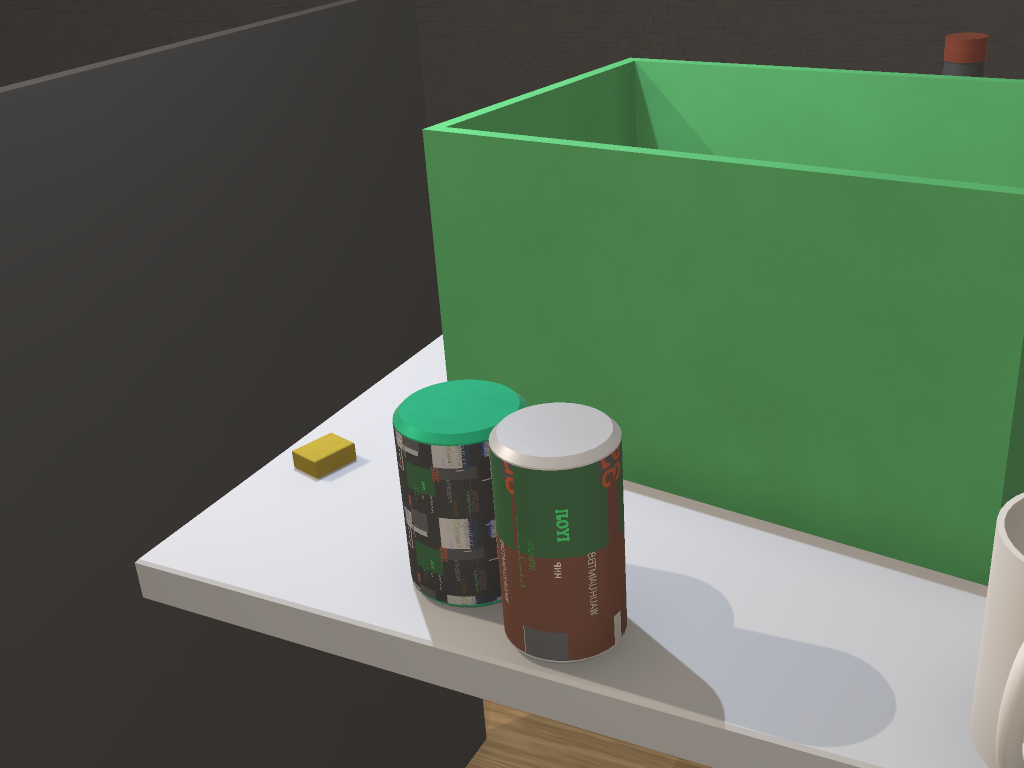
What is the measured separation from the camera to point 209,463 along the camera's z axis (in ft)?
3.788

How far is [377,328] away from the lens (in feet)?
4.560

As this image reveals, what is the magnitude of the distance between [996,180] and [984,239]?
10.24 inches

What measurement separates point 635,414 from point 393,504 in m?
0.168

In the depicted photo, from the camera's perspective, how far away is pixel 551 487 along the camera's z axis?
0.551 m

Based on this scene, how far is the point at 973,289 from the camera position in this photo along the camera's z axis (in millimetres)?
578

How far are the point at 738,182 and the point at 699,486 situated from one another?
0.655ft

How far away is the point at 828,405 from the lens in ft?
2.140

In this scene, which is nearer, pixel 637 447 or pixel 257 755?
pixel 637 447

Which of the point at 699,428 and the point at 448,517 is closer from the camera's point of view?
the point at 448,517

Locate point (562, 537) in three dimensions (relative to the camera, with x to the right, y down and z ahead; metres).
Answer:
(0.024, 0.074, 0.563)

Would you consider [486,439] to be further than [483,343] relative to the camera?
No

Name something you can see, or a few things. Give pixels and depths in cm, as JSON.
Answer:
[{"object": "can", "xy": [560, 530], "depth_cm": 56.1}]

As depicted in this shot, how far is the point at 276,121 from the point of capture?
117.1cm

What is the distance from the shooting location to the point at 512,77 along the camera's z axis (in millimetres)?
4178

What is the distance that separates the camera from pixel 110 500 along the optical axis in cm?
104.2

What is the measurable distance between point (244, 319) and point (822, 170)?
0.713m

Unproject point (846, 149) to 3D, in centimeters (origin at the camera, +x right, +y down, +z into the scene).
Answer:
(24.5, -17.2, 84.9)
